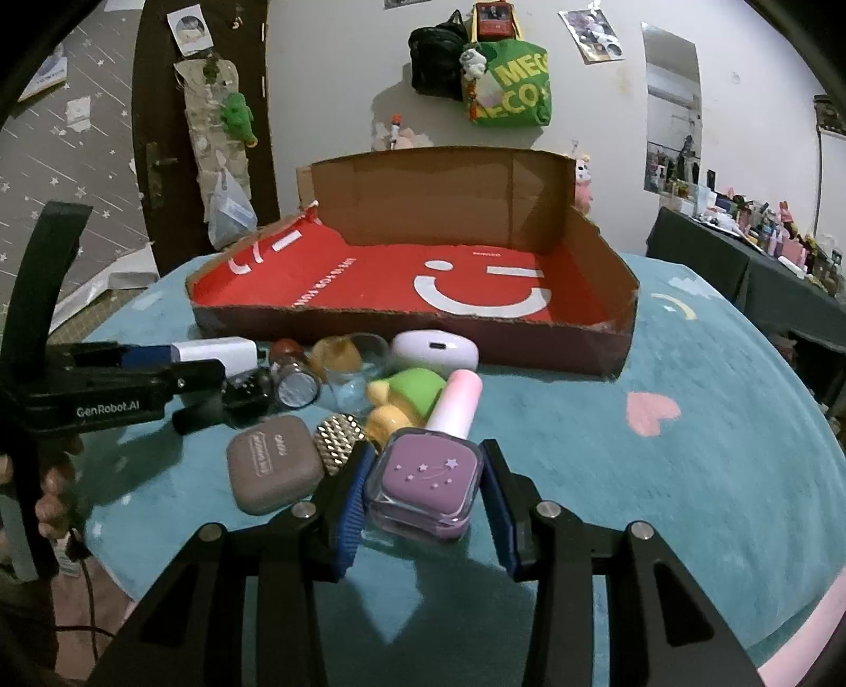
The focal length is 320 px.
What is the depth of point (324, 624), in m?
0.091
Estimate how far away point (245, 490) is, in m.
0.123
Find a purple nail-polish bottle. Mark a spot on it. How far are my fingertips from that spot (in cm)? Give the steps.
Where the fingertips would meet: pixel (426, 456), depth ≈ 12.9 cm
Purple nail-polish bottle: pixel (426, 479), depth ≈ 9.7 cm
Ahead = object depth - fingertip depth = 9.7 - 12.9 = -3.2 cm
Right of the fingertips ≈ 0.0 cm
Down from the fingertips ≈ -0.2 cm
Straight-line distance = √(ahead² + right² + down²) = √((-3.2)² + 0.0² + (-0.2)²) = 3.2 cm
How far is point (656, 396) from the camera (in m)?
0.180
